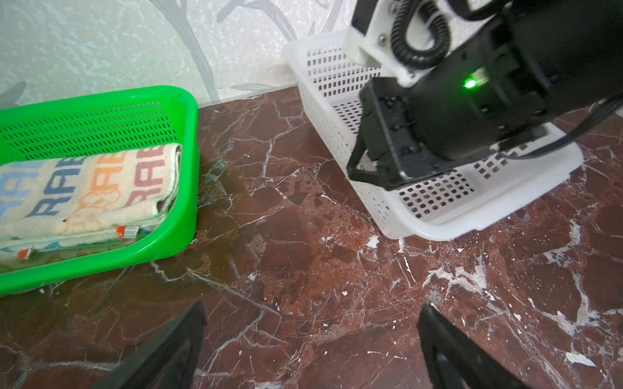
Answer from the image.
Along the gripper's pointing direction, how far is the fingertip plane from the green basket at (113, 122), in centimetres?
31.0 centimetres
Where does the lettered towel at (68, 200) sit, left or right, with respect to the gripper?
Left
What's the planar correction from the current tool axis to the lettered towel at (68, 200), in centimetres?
33.1 centimetres left and 5.5 centimetres down
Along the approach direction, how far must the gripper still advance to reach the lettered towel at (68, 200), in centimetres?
20.8 centimetres
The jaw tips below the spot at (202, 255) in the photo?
Yes
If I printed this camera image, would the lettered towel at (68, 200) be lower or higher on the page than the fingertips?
Higher
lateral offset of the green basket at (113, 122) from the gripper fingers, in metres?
0.317 metres left
